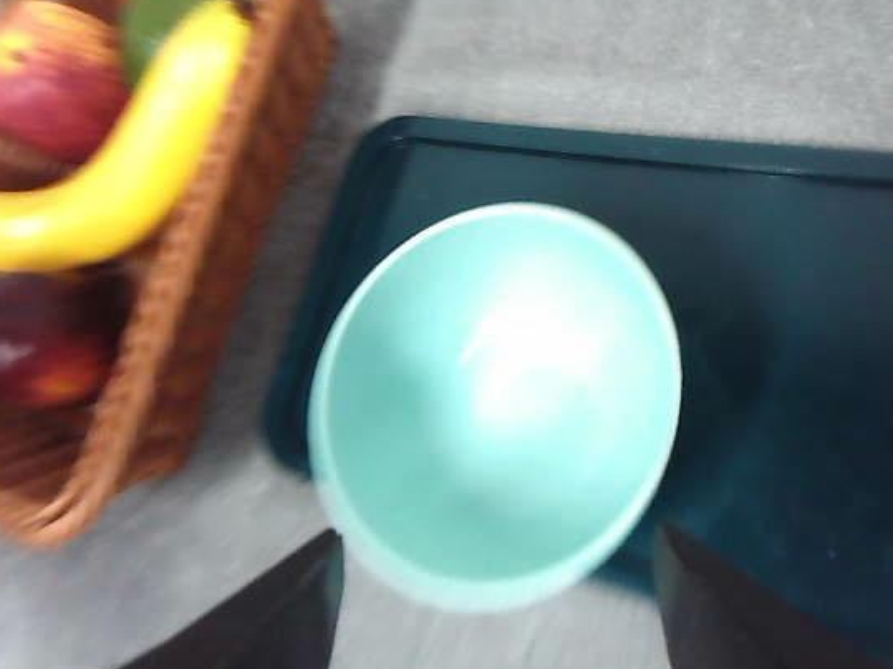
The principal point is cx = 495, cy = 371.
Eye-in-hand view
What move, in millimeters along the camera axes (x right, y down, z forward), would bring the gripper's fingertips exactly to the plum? -193, -41, 185
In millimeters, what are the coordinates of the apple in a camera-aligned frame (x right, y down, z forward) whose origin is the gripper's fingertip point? -199, -159, 211
